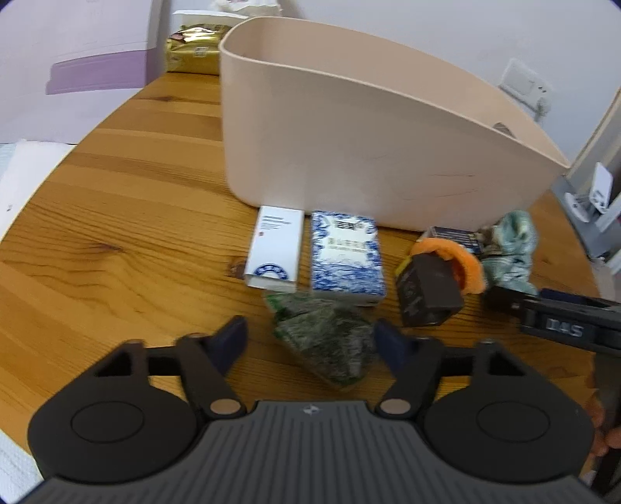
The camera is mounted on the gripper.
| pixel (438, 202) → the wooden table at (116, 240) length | 24.0 cm. |
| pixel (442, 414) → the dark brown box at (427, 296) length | 12.1 cm. |
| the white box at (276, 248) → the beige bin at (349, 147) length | 7.8 cm. |
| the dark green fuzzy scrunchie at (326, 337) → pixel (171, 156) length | 21.8 cm. |
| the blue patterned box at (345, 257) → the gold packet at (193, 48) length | 40.8 cm. |
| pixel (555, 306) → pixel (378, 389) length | 12.8 cm. |
